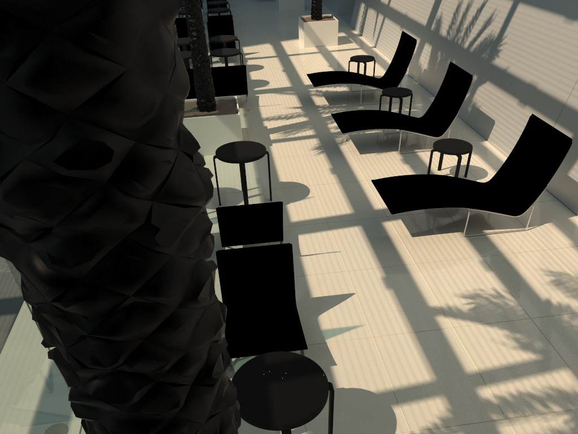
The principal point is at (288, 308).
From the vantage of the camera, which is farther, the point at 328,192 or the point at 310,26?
the point at 310,26

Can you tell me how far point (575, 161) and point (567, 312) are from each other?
2729 millimetres

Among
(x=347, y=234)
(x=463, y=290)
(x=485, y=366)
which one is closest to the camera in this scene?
(x=485, y=366)

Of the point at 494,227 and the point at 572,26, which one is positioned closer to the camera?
the point at 494,227

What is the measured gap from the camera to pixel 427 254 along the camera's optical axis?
5.93m

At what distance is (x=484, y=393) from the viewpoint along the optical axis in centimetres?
425

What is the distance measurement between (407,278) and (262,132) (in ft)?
16.5

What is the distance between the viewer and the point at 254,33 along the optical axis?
1604 cm

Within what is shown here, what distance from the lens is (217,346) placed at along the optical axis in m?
0.70

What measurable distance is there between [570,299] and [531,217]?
1726 mm

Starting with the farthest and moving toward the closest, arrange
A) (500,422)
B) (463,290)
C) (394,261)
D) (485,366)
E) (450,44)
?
(450,44) → (394,261) → (463,290) → (485,366) → (500,422)

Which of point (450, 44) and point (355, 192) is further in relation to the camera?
point (450, 44)

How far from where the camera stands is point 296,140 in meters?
8.84

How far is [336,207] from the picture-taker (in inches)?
271

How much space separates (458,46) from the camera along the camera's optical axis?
9.65 m

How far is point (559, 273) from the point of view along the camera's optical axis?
5534 millimetres

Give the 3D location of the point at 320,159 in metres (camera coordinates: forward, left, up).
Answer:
(8.18, -0.52, 2.48)

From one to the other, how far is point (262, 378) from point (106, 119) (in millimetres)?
3082

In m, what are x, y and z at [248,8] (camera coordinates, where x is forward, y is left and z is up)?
(19.77, 1.62, 12.04)

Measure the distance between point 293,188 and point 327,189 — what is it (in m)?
0.52

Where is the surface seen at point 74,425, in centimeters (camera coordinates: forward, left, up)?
(397, 173, -94)

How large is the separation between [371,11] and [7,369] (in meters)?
15.3

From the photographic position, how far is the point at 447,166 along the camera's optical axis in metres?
7.78
